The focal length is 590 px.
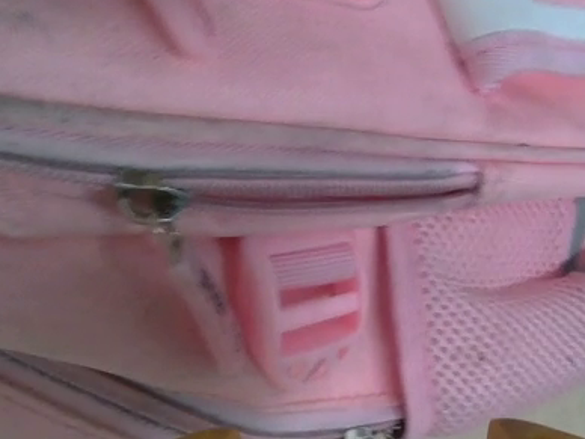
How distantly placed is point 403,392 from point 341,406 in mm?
17

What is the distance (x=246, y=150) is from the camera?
114 mm

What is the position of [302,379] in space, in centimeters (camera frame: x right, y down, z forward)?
(0.2, 3.7, 13.6)

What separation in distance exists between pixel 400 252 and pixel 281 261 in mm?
37

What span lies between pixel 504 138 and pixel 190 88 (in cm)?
7.7

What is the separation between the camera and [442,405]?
0.491ft

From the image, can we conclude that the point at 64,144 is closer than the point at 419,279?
Yes

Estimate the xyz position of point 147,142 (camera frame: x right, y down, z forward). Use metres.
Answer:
(-0.025, -0.013, 0.106)

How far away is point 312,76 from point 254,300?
0.049 m

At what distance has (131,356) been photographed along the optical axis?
11.9cm

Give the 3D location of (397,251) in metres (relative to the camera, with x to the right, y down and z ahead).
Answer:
(0.027, 0.008, 0.150)

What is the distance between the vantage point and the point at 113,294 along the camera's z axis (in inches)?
4.58

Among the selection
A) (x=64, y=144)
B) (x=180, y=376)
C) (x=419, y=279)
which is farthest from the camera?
(x=419, y=279)

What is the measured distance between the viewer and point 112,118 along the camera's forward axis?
10.3 centimetres

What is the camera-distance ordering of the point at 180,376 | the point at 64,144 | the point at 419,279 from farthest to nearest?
the point at 419,279
the point at 180,376
the point at 64,144

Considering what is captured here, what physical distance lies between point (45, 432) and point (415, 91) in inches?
4.26

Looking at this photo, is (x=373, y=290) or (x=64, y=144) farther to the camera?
(x=373, y=290)

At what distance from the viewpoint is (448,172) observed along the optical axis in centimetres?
13.4

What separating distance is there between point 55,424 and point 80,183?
0.181ft

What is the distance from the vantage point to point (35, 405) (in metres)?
0.124

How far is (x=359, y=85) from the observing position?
0.410ft

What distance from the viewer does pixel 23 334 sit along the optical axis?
0.111 m

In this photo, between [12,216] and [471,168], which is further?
[471,168]
